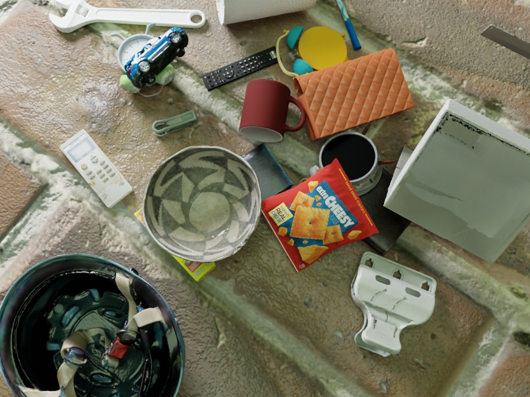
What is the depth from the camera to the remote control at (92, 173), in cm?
91.7
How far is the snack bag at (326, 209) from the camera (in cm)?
86.7
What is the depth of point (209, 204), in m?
0.81
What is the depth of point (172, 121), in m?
0.92
